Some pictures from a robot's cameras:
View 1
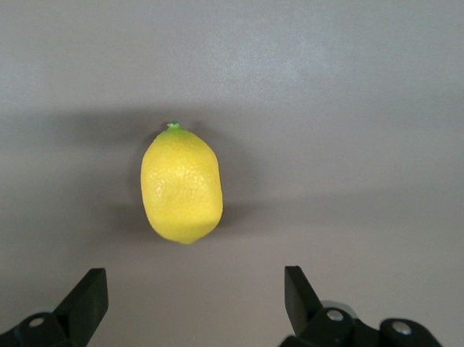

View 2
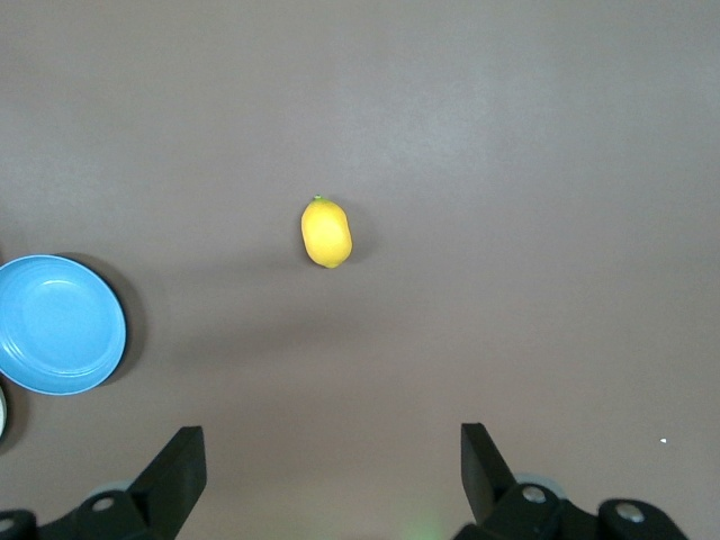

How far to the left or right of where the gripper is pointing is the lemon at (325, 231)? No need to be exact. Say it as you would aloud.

Left three centimetres

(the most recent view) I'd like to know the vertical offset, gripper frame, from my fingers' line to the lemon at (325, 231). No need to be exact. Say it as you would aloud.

Up seven centimetres

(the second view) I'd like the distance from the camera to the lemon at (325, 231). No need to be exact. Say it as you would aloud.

Fifty-three centimetres

